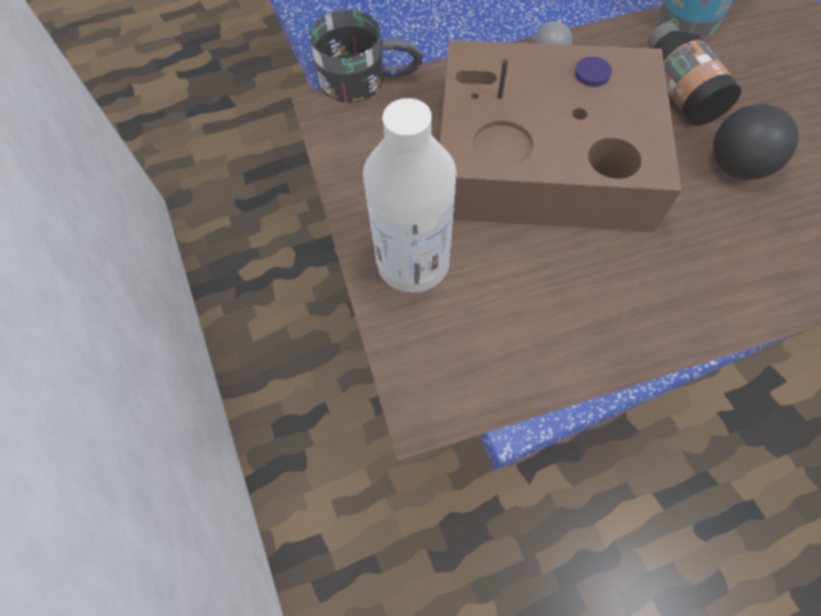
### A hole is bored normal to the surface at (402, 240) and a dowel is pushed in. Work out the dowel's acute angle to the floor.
0°

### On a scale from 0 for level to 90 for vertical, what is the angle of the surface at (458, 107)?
0°

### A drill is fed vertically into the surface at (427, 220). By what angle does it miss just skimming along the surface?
0°

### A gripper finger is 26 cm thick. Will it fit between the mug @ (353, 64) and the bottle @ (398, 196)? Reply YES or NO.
NO

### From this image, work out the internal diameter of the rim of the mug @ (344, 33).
7 cm

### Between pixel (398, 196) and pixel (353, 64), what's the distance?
24 cm

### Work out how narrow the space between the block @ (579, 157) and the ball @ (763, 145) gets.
5 cm

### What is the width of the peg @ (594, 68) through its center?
3 cm

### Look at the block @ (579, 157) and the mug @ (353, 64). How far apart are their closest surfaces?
3 cm

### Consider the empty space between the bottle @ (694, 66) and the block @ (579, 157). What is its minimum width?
2 cm

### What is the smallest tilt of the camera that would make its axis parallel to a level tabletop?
64°

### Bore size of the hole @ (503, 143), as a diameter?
5 cm

